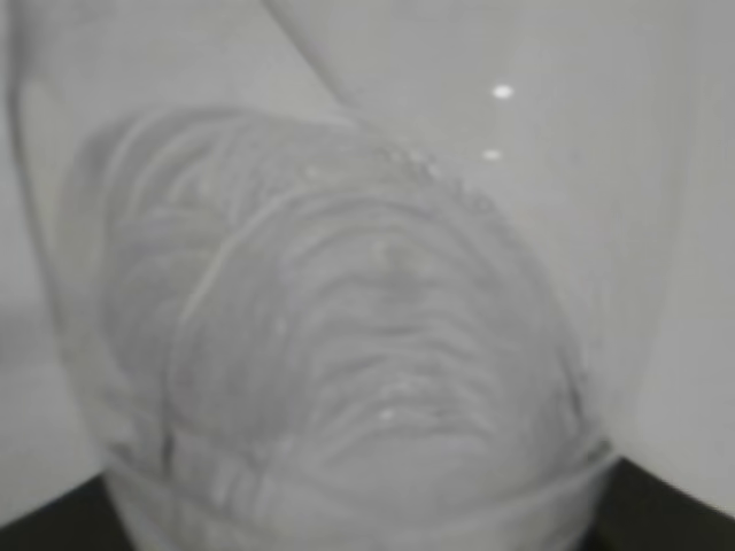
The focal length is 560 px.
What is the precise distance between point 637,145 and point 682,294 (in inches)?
3.78

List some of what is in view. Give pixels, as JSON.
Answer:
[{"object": "blurred ribbed bottle", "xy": [333, 346]}]

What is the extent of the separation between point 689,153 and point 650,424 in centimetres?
16.3

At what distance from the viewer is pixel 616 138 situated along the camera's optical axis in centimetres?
35.9

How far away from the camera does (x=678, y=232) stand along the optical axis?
1.140 ft

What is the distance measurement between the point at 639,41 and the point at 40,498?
0.403m

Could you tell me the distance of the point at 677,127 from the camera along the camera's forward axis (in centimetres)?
34.8

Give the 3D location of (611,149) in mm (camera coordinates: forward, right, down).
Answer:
(359, 153, -66)

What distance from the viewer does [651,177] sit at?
0.355 metres

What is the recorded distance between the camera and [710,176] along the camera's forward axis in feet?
1.104

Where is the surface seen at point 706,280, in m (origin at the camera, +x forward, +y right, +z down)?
(0.339, 0.201, 0.016)

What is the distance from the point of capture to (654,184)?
0.354 m

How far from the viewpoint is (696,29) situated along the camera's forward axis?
0.339 metres

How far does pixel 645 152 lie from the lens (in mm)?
355
